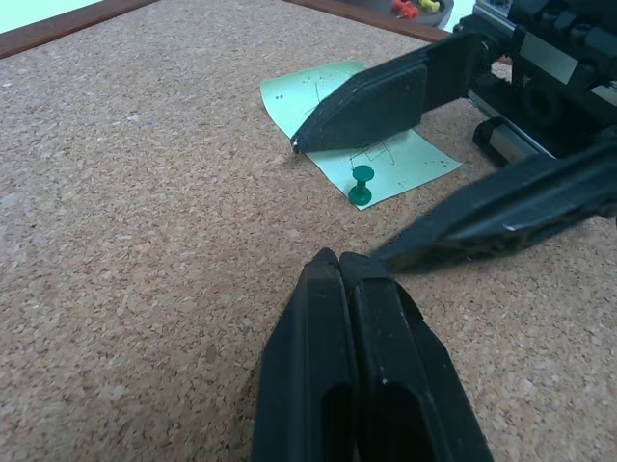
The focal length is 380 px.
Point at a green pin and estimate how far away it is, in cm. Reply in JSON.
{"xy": [361, 183], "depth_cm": 12.0}
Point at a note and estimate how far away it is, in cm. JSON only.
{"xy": [386, 154], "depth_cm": 14.6}
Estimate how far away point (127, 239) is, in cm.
10.8
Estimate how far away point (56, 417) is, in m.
0.077
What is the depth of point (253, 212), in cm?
11.9
